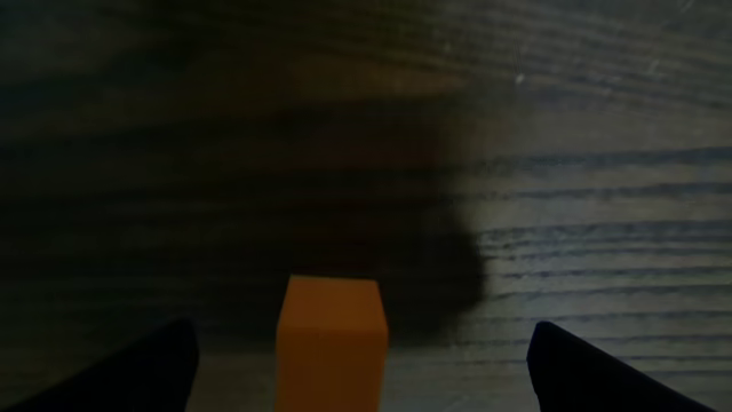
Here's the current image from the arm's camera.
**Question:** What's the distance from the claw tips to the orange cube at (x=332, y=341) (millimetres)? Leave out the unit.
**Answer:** 14

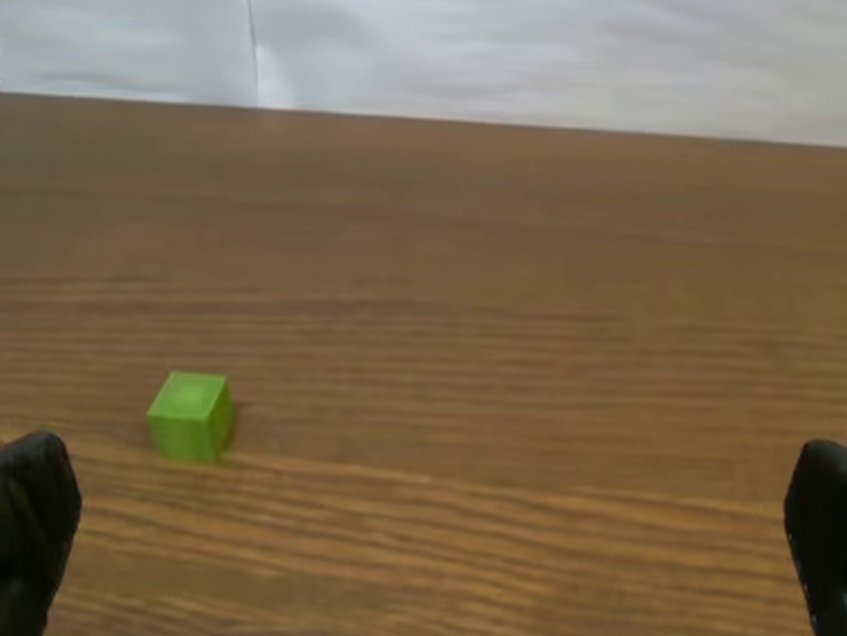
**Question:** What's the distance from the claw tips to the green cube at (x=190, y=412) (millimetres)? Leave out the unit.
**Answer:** 235

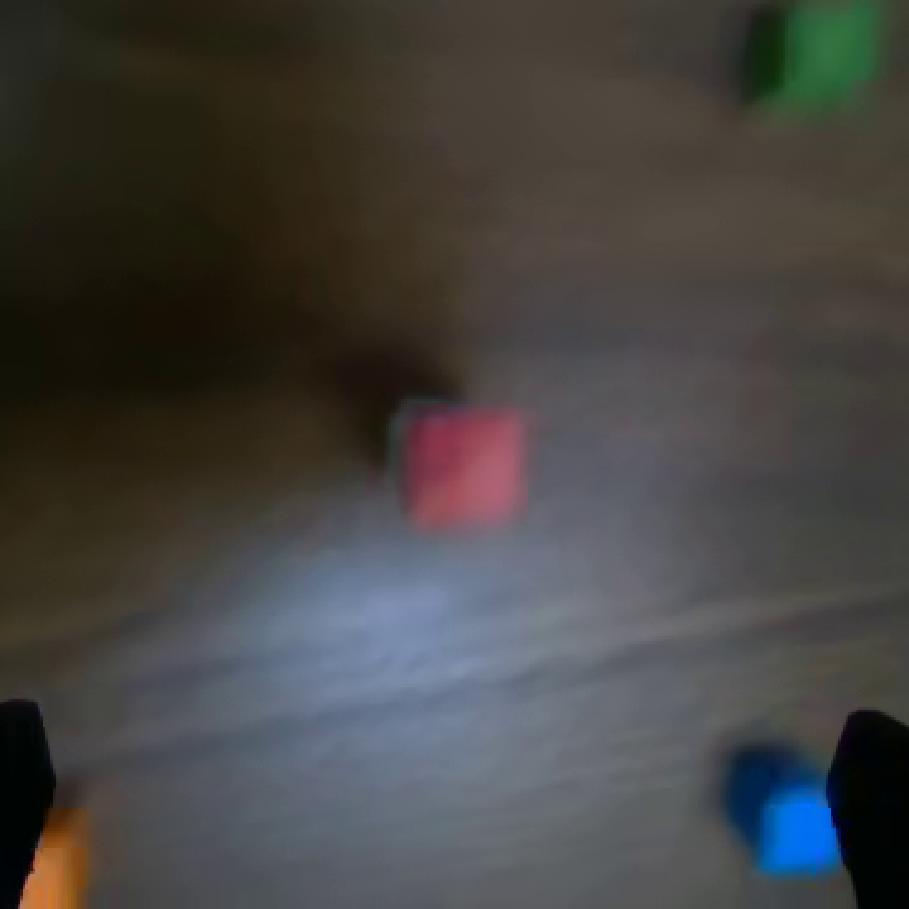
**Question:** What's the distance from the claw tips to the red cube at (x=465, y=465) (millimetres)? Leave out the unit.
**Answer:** 128

